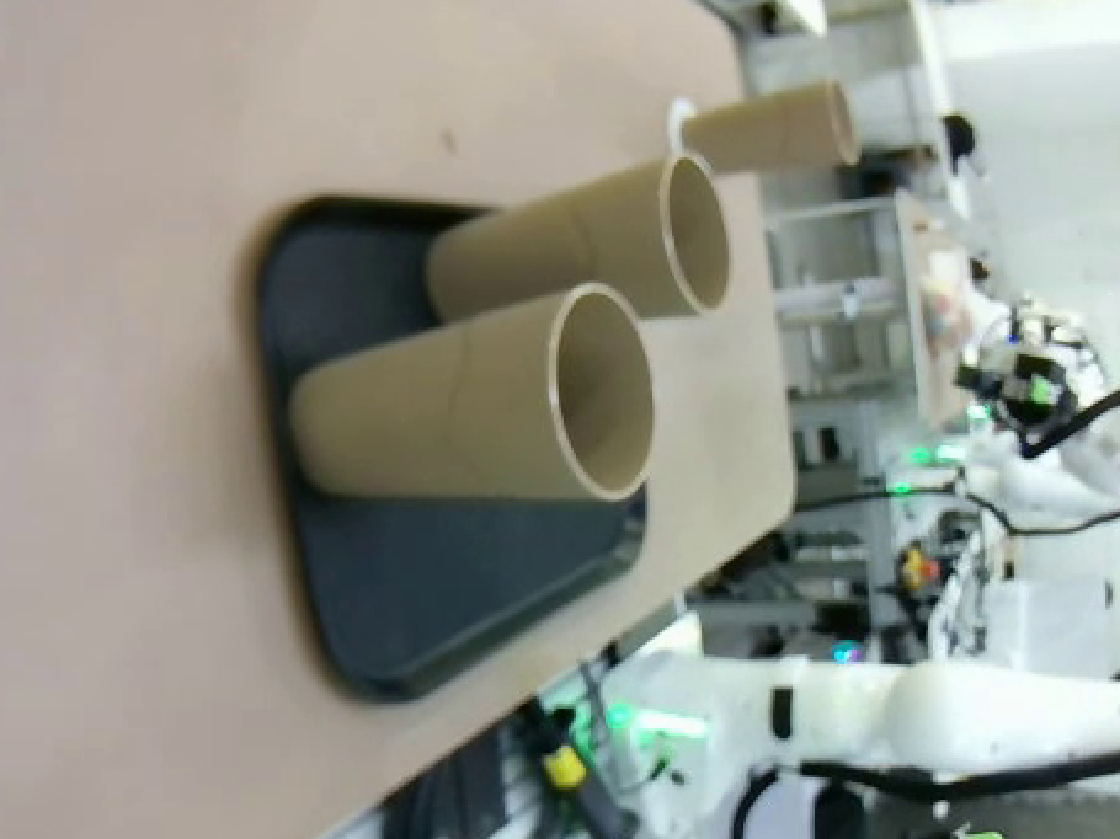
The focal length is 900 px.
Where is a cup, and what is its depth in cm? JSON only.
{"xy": [518, 402], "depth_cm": 32.3}
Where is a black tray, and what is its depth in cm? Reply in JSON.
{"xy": [419, 581], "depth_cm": 48.4}
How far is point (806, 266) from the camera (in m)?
4.347
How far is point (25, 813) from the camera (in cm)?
27.5
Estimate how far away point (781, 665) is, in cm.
94.7
